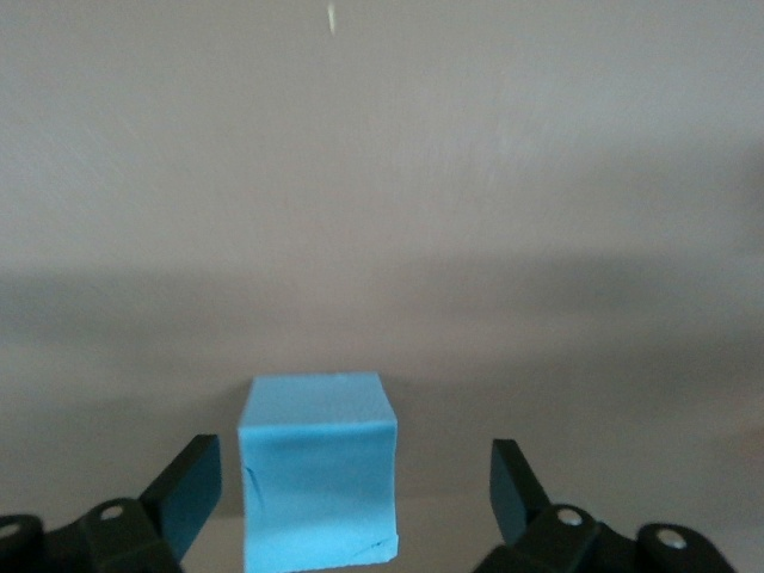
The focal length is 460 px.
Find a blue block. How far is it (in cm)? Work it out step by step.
Pixel: (316, 432)
Edge pixels: (243, 475), (393, 469)
Apparent size = √((393 − 243)² + (475 − 469)²) = 150 px
Real size ≈ 5.4 cm
Distance from the camera = focal length × real size ÷ apparent size = 460 × 5.4 ÷ 150 = 16.6 cm
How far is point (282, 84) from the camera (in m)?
0.206
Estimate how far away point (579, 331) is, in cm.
24.6
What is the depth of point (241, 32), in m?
0.201
